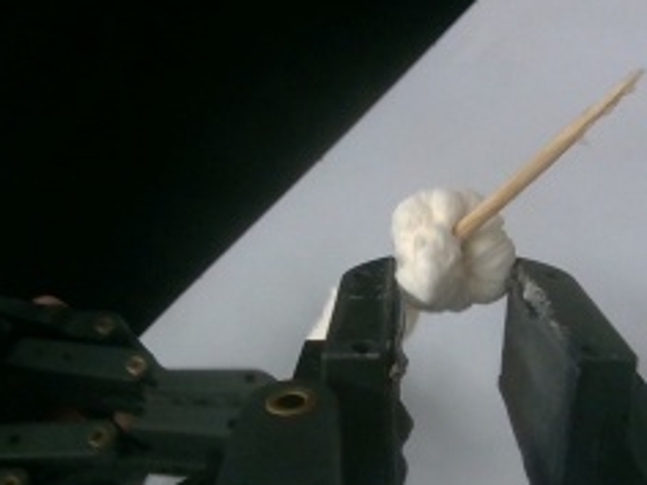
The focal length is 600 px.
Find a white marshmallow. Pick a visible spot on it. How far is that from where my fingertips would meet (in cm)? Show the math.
Where the fingertips would meet: at (440, 313), depth ≈ 11.2 cm
White marshmallow: at (448, 267), depth ≈ 9.5 cm
Ahead = object depth − fingertip depth = 9.5 − 11.2 = -1.7 cm
Right of the fingertips ≈ 0.0 cm
Down from the fingertips ≈ -0.8 cm
Distance = √(ahead² + right² + down²) = √((-1.7)² + 0.0² + (-0.8)²) = 1.9 cm
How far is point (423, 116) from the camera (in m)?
0.400
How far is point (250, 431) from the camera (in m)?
0.066
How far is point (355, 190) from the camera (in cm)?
39.3
